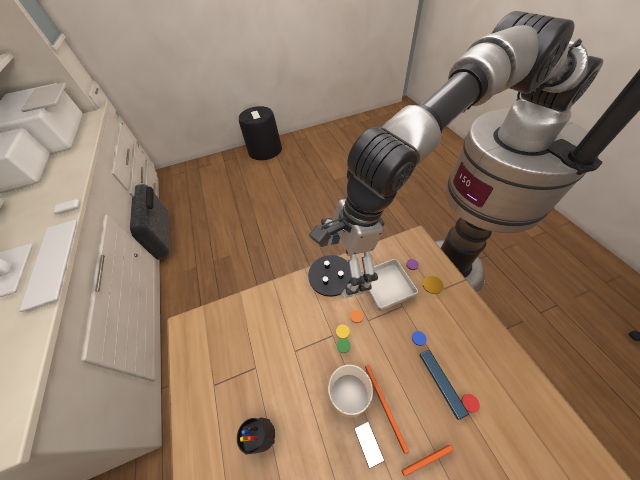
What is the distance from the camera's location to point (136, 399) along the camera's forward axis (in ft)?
4.15

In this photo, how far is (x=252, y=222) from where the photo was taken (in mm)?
2185

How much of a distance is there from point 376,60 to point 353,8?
20.77 inches

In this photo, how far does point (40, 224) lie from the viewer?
4.154 feet

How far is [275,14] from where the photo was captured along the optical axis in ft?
7.00

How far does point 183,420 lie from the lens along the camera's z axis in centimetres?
75.2

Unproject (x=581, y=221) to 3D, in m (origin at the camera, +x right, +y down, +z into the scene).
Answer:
(1.885, -0.133, 1.901)

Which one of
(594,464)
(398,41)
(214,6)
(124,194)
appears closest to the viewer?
(594,464)

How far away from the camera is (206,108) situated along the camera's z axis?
246.1cm

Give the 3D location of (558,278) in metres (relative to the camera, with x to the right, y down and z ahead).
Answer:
(1.545, 0.249, 1.708)

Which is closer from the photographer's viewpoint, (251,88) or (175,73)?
(175,73)

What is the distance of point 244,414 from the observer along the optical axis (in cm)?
75.1

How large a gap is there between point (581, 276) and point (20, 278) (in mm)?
2982

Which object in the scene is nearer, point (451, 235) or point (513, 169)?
point (513, 169)

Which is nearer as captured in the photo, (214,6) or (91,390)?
(91,390)

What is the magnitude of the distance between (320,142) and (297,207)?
0.95m

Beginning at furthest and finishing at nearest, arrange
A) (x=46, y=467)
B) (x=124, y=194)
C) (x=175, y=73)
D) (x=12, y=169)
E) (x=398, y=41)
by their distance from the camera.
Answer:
1. (x=398, y=41)
2. (x=175, y=73)
3. (x=124, y=194)
4. (x=12, y=169)
5. (x=46, y=467)

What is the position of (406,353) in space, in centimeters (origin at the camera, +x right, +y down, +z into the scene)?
(26.8, 35.1, 81.6)

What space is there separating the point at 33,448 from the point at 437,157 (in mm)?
2972

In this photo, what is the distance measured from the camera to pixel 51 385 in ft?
2.94

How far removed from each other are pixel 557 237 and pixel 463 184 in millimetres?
1590

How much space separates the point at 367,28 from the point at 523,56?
2704mm

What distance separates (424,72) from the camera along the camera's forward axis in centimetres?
284.7
